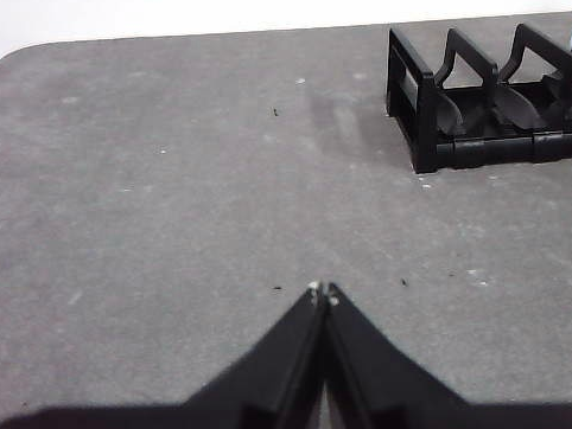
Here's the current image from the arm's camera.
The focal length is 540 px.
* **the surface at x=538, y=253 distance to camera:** 12.7in.
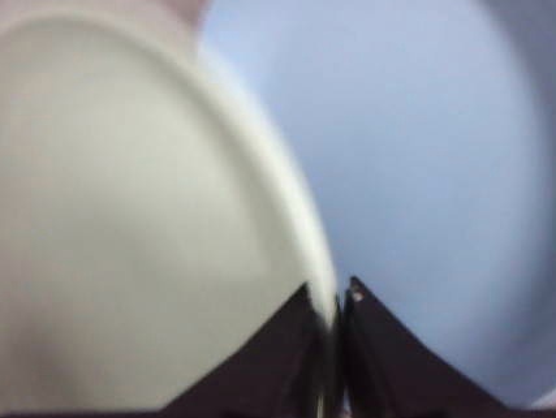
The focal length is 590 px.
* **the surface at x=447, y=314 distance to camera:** 8.8in.
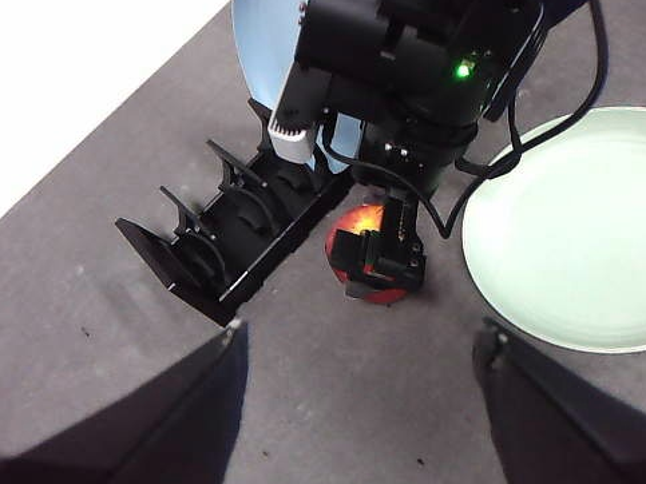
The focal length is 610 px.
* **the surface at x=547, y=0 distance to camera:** 9.9in.
